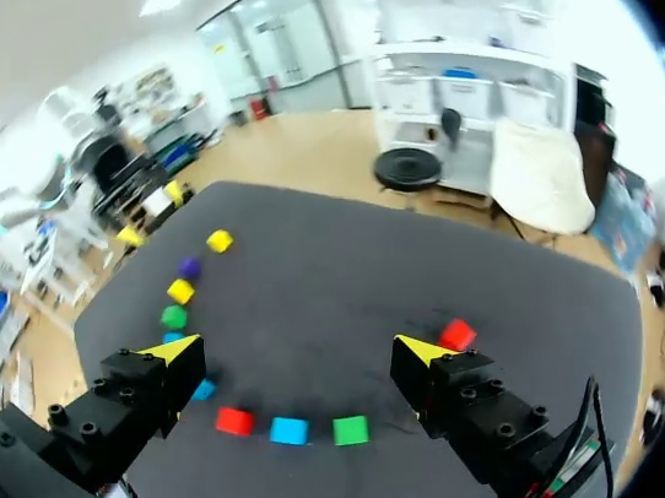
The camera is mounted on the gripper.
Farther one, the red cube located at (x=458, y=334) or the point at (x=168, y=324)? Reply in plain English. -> I think the point at (x=168, y=324).
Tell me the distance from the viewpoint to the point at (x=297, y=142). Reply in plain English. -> The depth is 2.84 m.
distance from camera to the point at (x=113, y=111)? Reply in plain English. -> It's 1.48 m away.
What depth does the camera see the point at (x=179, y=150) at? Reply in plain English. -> About 3.42 m.
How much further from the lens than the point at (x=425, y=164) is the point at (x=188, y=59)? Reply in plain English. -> The gap is 2.22 m.
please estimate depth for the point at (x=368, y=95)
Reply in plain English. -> That's 3.12 m.
